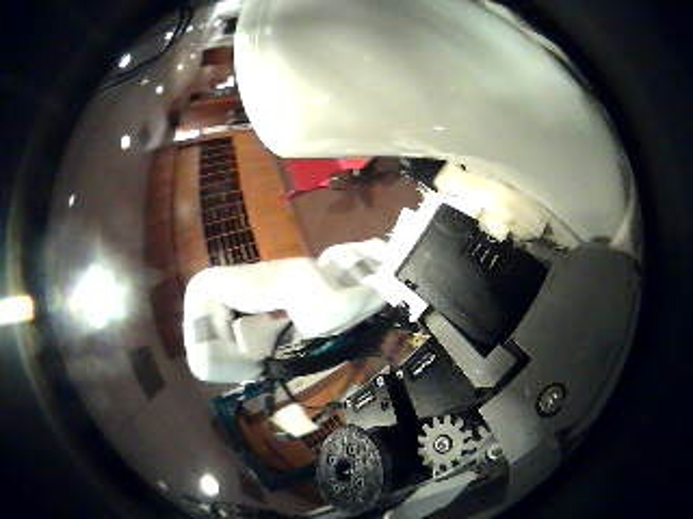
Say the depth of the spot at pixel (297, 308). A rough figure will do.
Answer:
23 cm
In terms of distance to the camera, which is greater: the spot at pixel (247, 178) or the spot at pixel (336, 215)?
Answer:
the spot at pixel (247, 178)
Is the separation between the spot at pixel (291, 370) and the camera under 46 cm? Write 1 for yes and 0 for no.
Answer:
1
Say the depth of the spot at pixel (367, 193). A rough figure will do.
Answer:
151 cm
